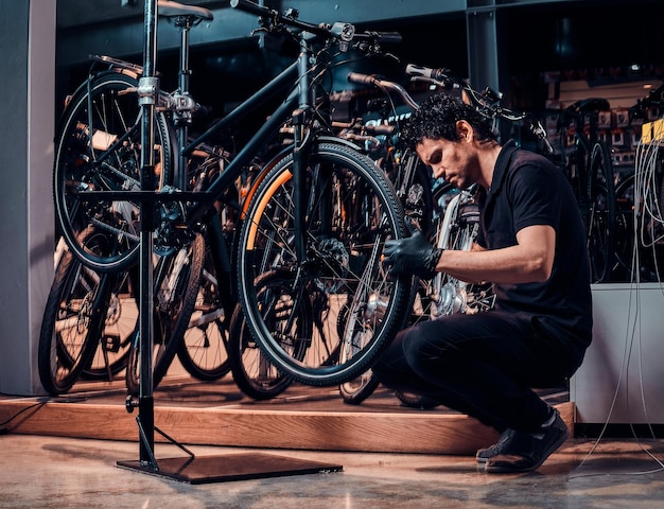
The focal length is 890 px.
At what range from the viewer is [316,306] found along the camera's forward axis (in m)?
3.73

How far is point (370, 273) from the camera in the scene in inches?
115

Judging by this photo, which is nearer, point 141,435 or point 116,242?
point 141,435

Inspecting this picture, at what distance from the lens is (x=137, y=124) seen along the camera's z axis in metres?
3.54

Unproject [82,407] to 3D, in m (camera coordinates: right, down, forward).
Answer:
(-1.07, 0.65, 3.80)

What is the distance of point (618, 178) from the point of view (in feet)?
20.7

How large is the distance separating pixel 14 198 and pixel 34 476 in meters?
1.73

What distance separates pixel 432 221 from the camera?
404cm

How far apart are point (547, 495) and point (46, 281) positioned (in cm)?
270

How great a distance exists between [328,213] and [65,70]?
3081 mm

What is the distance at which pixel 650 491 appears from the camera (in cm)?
255

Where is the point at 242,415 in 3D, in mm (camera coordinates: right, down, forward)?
(-350, 627, 3480)

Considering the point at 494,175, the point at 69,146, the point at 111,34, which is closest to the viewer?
the point at 494,175

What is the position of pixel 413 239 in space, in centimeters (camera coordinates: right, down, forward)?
(23, -4, 253)

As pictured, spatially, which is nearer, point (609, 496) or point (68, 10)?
point (609, 496)

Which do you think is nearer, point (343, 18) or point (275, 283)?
point (275, 283)

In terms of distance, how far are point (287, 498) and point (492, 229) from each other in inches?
41.8

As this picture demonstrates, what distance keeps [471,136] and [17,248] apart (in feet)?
7.98

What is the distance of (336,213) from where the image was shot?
117 inches

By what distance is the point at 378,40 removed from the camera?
9.52 feet

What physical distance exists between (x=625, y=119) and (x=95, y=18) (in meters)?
3.75

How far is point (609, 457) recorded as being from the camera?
3.11 metres

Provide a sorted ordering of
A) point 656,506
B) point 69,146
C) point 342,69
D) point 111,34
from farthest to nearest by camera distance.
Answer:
point 342,69, point 111,34, point 69,146, point 656,506
